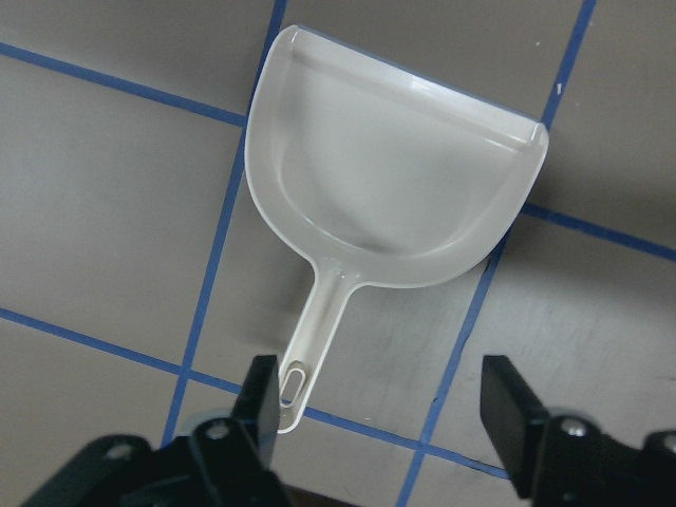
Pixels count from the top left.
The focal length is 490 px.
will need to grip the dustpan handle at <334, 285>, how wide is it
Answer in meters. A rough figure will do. 0.03
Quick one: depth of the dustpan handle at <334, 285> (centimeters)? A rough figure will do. 38
